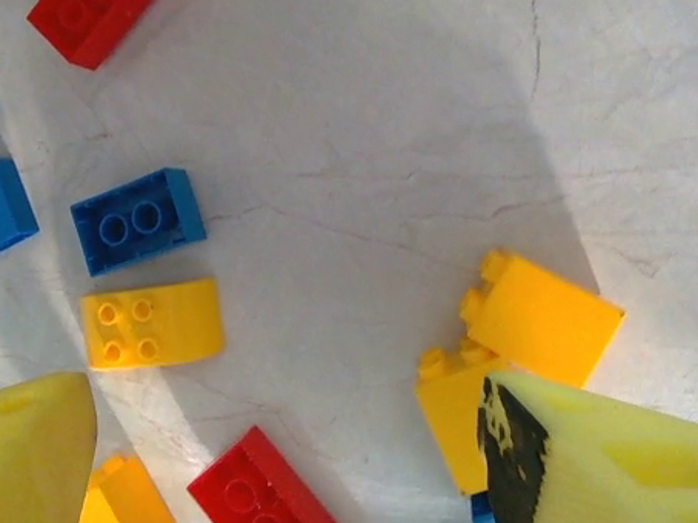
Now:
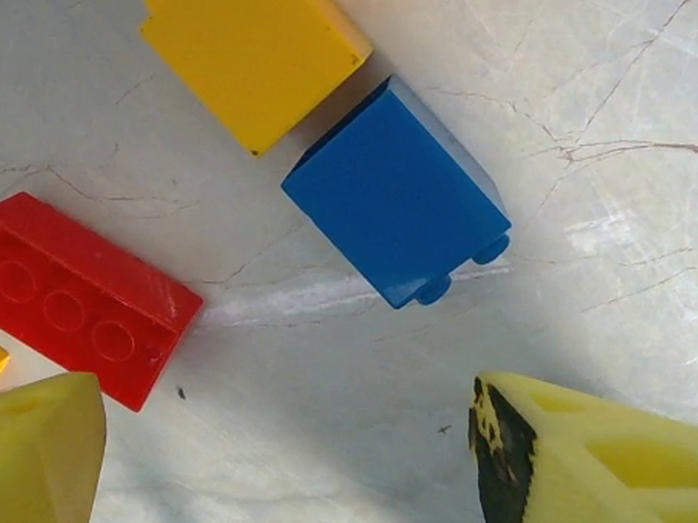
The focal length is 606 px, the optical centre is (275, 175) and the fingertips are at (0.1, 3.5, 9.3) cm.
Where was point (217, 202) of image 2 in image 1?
[392, 485]
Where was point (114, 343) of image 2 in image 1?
out of view
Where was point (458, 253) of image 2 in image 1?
out of view
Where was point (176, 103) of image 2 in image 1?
[389, 409]
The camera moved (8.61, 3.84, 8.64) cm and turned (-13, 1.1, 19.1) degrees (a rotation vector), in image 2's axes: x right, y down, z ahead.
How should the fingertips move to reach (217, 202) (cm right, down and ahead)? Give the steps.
In image 1: (392, 485)
Lens distortion: small
Without the rotation = (392, 485) rotated by (13, -1.1, -19.1) degrees = (438, 281)
Parallax in x = 438 − 217 = 221 px
Pixels from centre = 438 − 275 = 163 px
Depth = (focal length × move right − pixels from centre × move ahead) ÷ parallax = (606 × 8.61 − 163 × 8.64) ÷ 221 = (5217.66 − 1408.32) ÷ 221 = 3809.34 ÷ 221 = 17.2 cm
Right of the camera = (x − centre x) × depth ÷ focal length = (217 − 275) × 17.2 ÷ 606 = -1.6 cm
Down from the camera = (y − centre y) × depth ÷ focal length = (202 − 175) × 17.2 ÷ 606 = 0.8 cm
Offset = (right, down, depth) − fingertips = (-1.6, 0.8, 17.2) − (0.1, 3.5, 9.3) = (-1.7, -2.7, 7.9) cm
If I closed now, would that point be between the fingertips? no
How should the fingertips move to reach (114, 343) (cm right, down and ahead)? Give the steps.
In image 1: out of view, so can't triangulate
Depth ≈ 16.5 cm
Right of the camera = (x − centre x) × depth ÷ focal length = (114 − 275) × 16.5 ÷ 606 = -4.4 cm
Down from the camera = (y − centre y) × depth ÷ focal length = (343 − 175) × 16.5 ÷ 606 = 4.6 cm
Offset = (right, down, depth) − fingertips = (-4.4, 4.6, 16.5) − (0.1, 3.5, 9.3) = (-4.5, 1.1, 7.2) cm
If I closed now, would that point be between the fingertips? no
